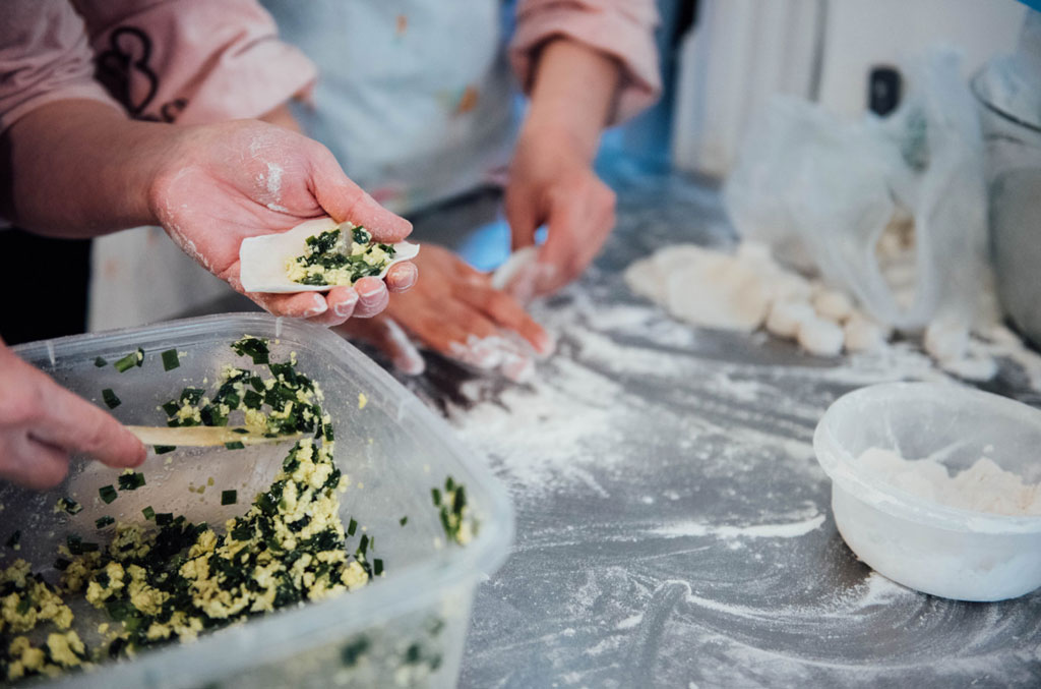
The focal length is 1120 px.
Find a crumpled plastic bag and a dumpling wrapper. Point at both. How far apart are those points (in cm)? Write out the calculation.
Crumpled plastic bag: pixel (873, 191), depth ≈ 90.1 cm
Dumpling wrapper: pixel (289, 247), depth ≈ 62.4 cm
Offset across the image ≈ 42.0 cm
Depth offset = 90.1 - 62.4 = 27.7 cm
Distance = sqrt(offset across the image^2 + depth offset^2) = sqrt(42.0^2 + 27.7^2) = 50.3 cm
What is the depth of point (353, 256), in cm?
61.3
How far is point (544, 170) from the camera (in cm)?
92.8
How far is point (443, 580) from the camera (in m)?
0.492
